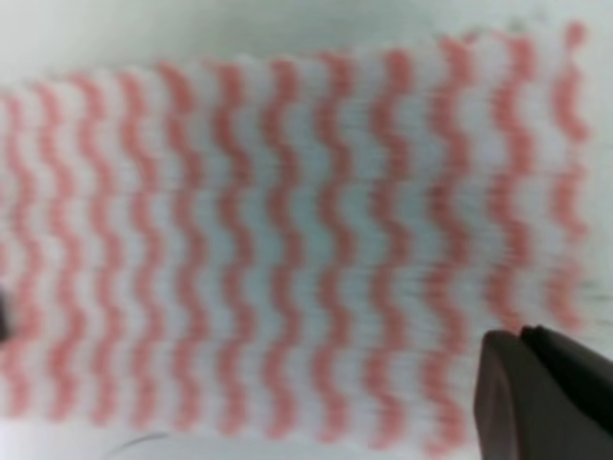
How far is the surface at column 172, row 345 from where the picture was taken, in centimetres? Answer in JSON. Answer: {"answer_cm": 16.5}
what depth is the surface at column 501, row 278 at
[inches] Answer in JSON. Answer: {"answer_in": 5.5}
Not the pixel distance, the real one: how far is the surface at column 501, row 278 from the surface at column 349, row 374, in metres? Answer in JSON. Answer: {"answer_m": 0.045}
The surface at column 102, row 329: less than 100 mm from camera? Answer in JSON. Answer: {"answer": false}
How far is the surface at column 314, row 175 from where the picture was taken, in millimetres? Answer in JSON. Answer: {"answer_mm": 148}
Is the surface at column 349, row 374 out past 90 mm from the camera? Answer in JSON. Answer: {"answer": true}
